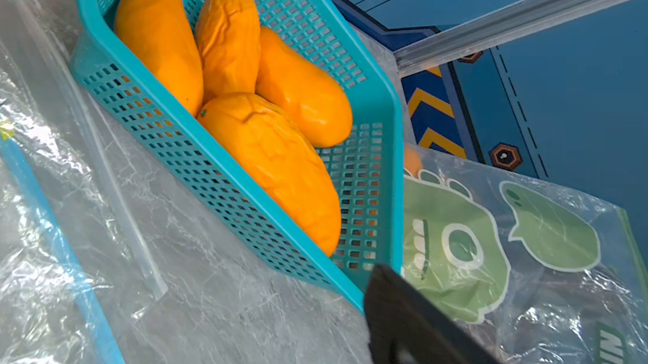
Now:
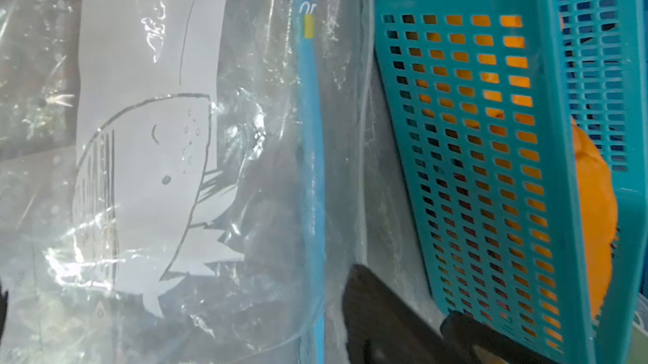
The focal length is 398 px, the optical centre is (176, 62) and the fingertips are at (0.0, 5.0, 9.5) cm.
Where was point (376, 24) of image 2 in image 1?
[85, 85]
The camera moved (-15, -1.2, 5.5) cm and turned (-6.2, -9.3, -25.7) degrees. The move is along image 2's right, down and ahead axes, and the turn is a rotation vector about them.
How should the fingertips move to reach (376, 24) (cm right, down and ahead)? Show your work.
In image 1: (85, 85)
Lens distortion: small
With the camera's turn undone = (85, 85) rotated by (6.2, 9.3, 25.7) degrees = (157, 16)
Parallax in x = 157 - 376 = -219 px
Pixels from centre = 157 - 176 = -19 px
Depth = (focal length · move right - pixels from centre · move ahead) / parallax = (398 · (-15) - (-19) · 5.5) / (-219) = (-5970 - (-104.5)) / (-219) = -5865.5 / (-219) = 26.8 cm
Right of the camera ≈ 13.6 cm
Down from the camera ≈ -2.4 cm
Offset = (right, down, depth) - fingertips = (13.6, -2.4, 26.8) - (0.0, 5.0, 9.5) = (13.6, -7.4, 17.3) cm
Between the fingers? no
